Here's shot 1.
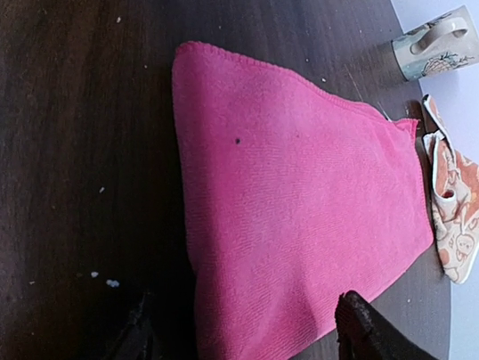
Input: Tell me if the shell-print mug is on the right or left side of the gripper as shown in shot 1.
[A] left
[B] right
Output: [B] right
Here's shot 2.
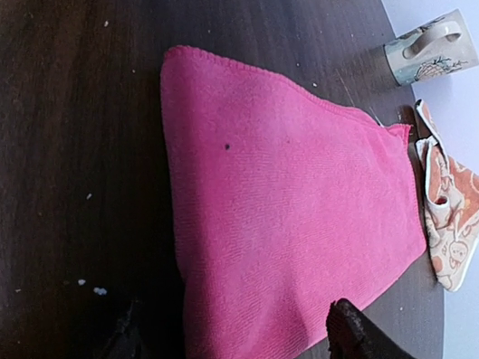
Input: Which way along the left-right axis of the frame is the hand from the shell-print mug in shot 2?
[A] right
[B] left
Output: [B] left
